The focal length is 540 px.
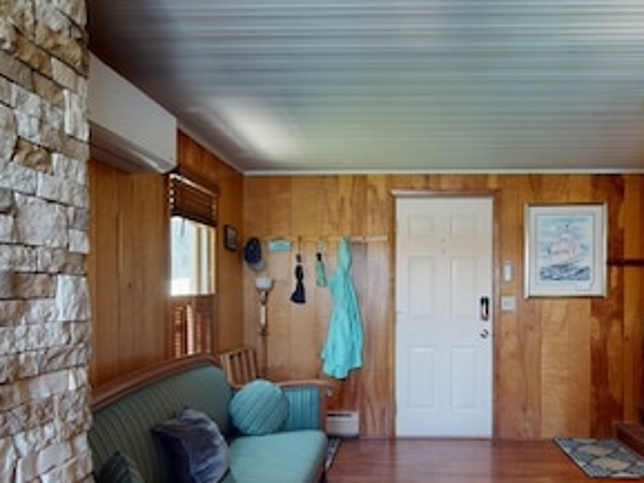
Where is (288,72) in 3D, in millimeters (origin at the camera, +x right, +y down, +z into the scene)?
(-119, -707, 2392)

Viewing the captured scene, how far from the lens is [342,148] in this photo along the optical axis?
374 centimetres

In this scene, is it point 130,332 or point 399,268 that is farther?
point 399,268

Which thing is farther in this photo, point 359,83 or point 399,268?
point 399,268

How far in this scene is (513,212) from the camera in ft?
14.1

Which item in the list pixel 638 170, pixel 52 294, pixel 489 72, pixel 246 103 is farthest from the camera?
pixel 638 170

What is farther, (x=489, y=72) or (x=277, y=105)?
(x=277, y=105)

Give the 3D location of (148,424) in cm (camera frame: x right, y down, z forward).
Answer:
(-68, 74, 221)

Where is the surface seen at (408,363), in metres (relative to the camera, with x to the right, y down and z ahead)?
(0.74, 1.02, 4.34)

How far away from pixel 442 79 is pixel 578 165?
7.35 feet

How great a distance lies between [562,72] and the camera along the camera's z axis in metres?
2.27

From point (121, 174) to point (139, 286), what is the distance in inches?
20.6

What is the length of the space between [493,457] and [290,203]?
2.53 meters

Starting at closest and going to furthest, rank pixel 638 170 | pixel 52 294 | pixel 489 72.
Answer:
pixel 52 294 < pixel 489 72 < pixel 638 170

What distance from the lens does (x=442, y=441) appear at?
410 cm

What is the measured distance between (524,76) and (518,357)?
8.52ft

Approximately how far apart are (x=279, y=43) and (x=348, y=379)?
2966 millimetres

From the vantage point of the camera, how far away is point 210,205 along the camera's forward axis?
3.71 meters

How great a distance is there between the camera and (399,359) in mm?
4355

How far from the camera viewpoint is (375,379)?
172 inches

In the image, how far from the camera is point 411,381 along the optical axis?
14.2ft

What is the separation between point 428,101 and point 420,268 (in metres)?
1.93

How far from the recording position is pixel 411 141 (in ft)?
11.6
